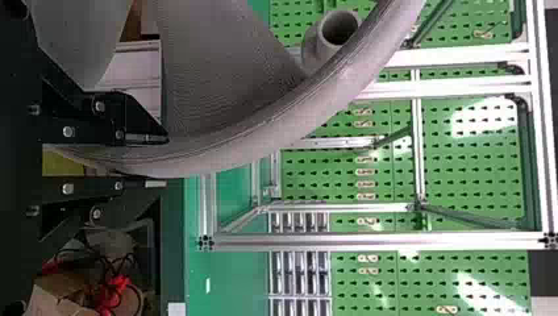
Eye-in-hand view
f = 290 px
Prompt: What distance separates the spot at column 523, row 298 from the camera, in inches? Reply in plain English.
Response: From the lens, the spot at column 523, row 298 is about 43.0 inches away.

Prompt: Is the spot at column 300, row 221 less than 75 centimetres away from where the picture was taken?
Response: no

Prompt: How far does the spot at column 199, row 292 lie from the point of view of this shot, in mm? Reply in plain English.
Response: The camera sees the spot at column 199, row 292 at a depth of 365 millimetres.

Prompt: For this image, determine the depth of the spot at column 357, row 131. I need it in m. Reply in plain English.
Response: The depth of the spot at column 357, row 131 is 1.184 metres.

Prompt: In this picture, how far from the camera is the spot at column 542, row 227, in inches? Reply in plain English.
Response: Measured from the camera, the spot at column 542, row 227 is 13.4 inches away.

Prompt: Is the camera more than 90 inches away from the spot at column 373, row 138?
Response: no

